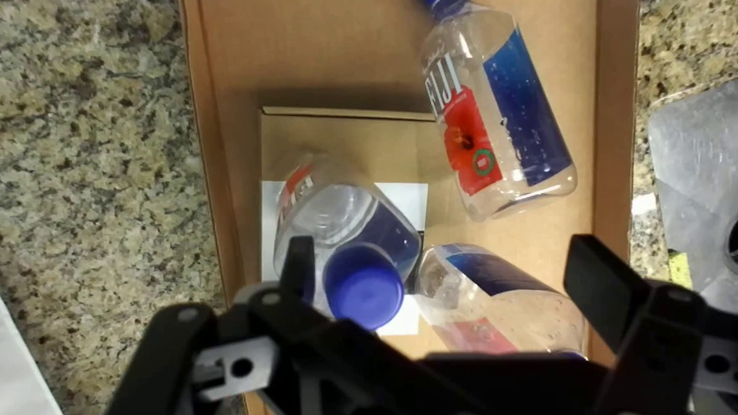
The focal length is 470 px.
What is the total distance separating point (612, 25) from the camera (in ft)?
1.222

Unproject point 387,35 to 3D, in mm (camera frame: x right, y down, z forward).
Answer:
(14, -132, 358)

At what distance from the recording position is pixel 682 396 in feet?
0.250

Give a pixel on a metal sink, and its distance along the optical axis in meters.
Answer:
[704, 183], 0.626 meters

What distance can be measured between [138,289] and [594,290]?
13.41 inches

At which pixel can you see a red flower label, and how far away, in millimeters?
[480, 126], 288 millimeters

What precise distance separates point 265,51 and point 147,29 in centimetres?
8.4

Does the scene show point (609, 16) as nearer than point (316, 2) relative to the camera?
No

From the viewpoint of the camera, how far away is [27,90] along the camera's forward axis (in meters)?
0.325

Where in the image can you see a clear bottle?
(334, 209)

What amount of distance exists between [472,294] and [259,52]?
22.9 cm

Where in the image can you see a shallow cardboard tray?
(201, 94)

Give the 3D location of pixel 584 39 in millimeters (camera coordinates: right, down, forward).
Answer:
(175, -137, 386)

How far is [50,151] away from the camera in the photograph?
0.336 m

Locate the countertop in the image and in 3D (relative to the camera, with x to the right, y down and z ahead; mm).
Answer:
(74, 139), at (-216, -50, 337)

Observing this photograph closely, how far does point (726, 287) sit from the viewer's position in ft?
2.213

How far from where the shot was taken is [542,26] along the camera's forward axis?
0.378 meters

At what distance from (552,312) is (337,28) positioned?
0.810ft

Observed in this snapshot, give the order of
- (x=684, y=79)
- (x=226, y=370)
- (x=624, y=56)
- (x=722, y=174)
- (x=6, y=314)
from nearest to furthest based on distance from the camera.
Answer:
(x=226, y=370) → (x=6, y=314) → (x=624, y=56) → (x=684, y=79) → (x=722, y=174)

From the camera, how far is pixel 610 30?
0.374 metres

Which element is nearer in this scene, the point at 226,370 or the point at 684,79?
the point at 226,370

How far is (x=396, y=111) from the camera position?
37.1 centimetres
